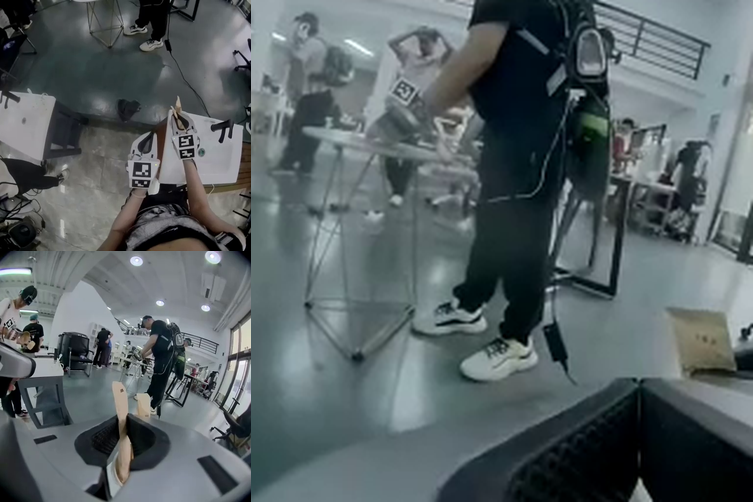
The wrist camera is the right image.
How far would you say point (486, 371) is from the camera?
121.1 centimetres

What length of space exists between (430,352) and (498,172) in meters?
0.679

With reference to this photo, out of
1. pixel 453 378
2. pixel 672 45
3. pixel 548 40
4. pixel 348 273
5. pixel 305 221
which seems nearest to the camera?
pixel 548 40

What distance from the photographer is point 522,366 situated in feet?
4.221

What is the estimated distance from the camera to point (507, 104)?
1038 millimetres

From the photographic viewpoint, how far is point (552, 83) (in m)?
0.970

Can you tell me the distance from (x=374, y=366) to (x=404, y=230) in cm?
160.5

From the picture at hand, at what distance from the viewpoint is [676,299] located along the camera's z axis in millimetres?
2231

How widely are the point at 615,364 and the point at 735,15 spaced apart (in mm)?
6072

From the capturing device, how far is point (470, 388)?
3.814 ft

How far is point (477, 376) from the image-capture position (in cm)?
120.2

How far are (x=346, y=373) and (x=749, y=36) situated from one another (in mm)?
6136

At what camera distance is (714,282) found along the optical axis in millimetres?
2746

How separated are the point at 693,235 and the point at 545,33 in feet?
15.643

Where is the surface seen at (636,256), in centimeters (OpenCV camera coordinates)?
(127.0, 7.4, 324.4)

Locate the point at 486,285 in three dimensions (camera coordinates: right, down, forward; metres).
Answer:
(-0.058, 0.127, 1.379)

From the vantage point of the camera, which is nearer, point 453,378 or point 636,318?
point 453,378

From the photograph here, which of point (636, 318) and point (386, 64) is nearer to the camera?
point (636, 318)

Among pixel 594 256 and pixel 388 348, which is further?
pixel 594 256

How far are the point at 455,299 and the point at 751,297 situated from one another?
2.438 m

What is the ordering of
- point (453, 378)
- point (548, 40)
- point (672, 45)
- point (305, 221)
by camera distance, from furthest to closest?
point (672, 45), point (305, 221), point (453, 378), point (548, 40)

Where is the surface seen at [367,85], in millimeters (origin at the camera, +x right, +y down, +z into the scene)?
(-2283, -2540, 5564)

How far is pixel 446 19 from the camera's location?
5.051 m
